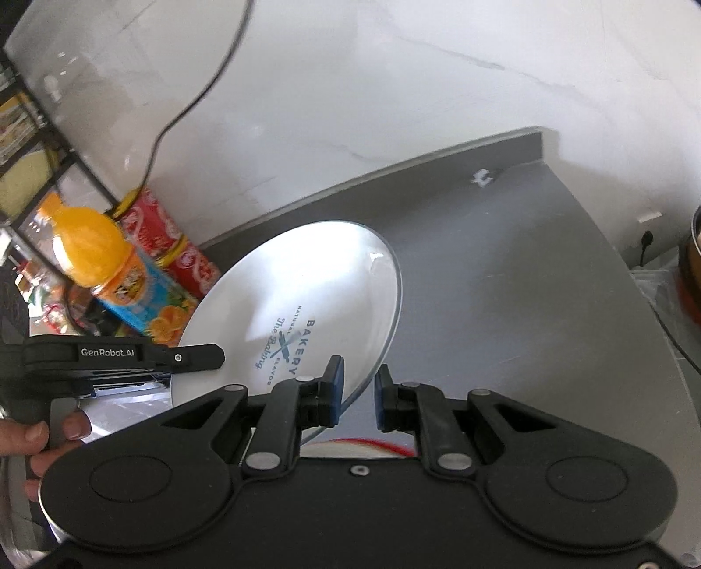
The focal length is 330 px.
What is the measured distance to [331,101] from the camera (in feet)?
1.087

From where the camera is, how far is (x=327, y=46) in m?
0.278

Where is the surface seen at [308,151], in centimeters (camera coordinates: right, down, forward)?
(-6.6, -17.7, 38.2)

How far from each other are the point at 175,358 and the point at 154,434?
0.131 meters

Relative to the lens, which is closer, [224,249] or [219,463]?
[219,463]

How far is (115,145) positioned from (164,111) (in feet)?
0.325

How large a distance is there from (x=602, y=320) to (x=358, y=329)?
0.771ft

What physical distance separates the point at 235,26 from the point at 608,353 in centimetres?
49.1

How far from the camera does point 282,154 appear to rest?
38.1 centimetres

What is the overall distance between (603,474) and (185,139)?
18.30 inches

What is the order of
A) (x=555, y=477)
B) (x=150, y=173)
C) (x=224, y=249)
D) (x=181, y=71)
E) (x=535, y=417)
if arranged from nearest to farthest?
(x=555, y=477) → (x=535, y=417) → (x=181, y=71) → (x=150, y=173) → (x=224, y=249)

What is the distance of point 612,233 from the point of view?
1.721 ft

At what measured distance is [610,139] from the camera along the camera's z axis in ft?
1.183

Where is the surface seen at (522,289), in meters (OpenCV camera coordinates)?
(0.160, -0.001, 0.289)

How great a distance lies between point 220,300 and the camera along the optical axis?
215mm

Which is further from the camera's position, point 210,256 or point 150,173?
point 210,256

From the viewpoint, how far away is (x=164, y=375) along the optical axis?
0.524 ft

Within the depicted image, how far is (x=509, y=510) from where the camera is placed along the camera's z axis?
4.0 centimetres

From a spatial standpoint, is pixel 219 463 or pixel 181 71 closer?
pixel 219 463

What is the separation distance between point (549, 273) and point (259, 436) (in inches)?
12.29

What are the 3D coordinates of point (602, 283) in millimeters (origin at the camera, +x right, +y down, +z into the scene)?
(239, -7, 254)

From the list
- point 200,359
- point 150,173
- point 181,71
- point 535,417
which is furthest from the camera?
point 150,173

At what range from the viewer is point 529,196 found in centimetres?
35.3
